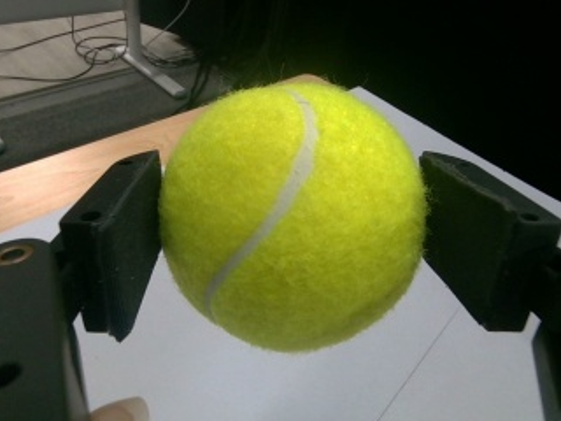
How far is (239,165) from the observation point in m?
0.071

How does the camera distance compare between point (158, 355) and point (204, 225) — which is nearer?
point (204, 225)

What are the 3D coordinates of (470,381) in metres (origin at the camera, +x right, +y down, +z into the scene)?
(0.147, 0.133, 0.299)

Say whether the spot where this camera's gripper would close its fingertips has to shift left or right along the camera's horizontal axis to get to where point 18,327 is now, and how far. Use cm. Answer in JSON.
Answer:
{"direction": "left", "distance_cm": 3.9}

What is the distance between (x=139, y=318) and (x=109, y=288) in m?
0.221

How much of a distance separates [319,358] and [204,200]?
0.242 m

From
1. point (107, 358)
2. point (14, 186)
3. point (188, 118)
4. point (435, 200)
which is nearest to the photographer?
point (435, 200)

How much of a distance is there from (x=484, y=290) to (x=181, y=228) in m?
0.067

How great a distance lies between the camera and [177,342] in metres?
0.269

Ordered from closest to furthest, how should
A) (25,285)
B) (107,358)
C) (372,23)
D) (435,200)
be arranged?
1. (25,285)
2. (435,200)
3. (107,358)
4. (372,23)

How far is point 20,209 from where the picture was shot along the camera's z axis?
349 millimetres

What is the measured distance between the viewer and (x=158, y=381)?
0.813 ft

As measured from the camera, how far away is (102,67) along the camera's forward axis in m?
1.838

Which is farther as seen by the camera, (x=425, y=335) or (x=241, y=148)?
(x=425, y=335)

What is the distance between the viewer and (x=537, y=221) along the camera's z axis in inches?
2.99

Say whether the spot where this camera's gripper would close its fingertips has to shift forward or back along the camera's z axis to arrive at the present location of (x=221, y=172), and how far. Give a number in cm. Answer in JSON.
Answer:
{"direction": "back", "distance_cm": 3.5}

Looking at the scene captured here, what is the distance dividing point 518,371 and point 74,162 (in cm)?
46.7

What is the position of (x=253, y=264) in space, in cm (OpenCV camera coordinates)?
(-0.5, 1.0, 7.1)

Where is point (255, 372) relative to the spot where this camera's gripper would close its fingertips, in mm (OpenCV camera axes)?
(-18, 118, 158)

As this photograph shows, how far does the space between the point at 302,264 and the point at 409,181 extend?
0.031 meters

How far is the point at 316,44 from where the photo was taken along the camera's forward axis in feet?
4.685

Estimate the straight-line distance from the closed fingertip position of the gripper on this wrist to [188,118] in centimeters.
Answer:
43.8

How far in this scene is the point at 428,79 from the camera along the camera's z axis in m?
1.113

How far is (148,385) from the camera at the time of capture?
24.5cm

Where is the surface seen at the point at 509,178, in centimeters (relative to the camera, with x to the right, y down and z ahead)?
(31.7, -4.5, 53.9)

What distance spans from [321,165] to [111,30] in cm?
248.6
